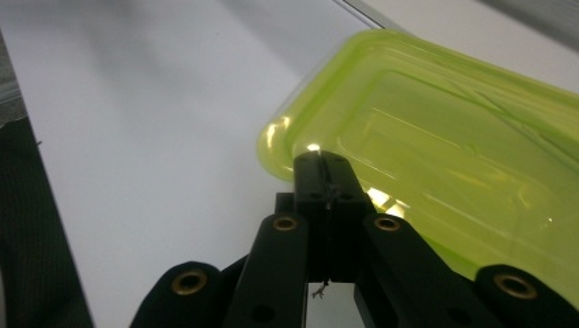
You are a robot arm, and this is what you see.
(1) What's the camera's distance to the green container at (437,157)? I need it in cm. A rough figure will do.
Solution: Around 17 cm.
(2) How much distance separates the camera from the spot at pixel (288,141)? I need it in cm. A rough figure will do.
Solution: Around 18 cm.
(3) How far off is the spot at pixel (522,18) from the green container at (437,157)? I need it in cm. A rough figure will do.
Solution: Around 16 cm.
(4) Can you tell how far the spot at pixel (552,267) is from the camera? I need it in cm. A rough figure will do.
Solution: Around 14 cm.
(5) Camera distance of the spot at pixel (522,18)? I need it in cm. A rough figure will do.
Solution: Around 23 cm.
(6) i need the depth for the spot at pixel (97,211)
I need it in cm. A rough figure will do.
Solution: Around 16 cm.
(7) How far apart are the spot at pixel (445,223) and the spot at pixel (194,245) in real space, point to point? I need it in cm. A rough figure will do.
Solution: Around 12 cm.
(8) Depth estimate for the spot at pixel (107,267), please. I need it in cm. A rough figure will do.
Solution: Around 14 cm.
